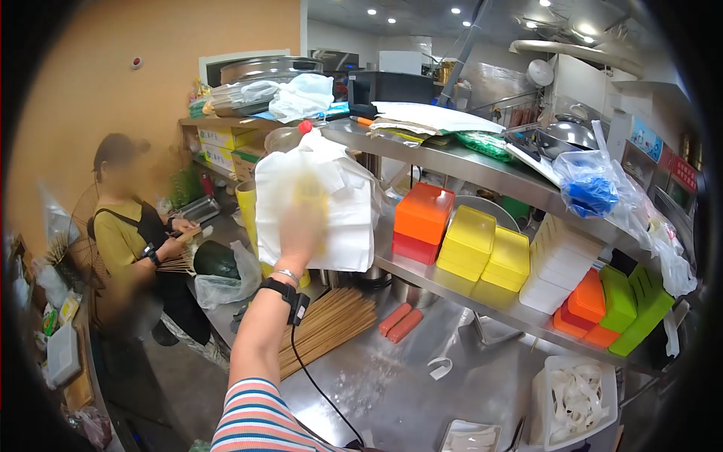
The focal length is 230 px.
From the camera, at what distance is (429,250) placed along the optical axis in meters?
0.53

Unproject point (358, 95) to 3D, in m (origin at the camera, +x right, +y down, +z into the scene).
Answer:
(0.002, -0.315, 0.501)

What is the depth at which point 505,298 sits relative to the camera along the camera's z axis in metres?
0.48

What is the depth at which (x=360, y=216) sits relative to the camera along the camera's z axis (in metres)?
0.52

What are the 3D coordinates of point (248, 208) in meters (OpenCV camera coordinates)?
(-0.308, -0.049, 0.601)

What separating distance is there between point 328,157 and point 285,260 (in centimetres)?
22.1

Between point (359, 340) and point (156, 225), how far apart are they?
36.87 inches

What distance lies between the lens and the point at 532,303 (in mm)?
410

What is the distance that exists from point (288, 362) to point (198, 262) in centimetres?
48.4

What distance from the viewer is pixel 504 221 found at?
1669mm

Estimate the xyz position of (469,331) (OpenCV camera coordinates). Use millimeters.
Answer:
(389, 368, 678)

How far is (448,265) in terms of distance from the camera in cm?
52.0

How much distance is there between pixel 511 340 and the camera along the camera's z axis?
0.64 metres

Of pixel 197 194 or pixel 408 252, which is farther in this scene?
pixel 197 194

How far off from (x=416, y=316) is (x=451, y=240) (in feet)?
1.06

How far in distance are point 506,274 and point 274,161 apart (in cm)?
58.8

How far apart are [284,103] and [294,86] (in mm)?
83

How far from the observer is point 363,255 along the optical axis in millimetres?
545

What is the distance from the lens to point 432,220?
508 millimetres
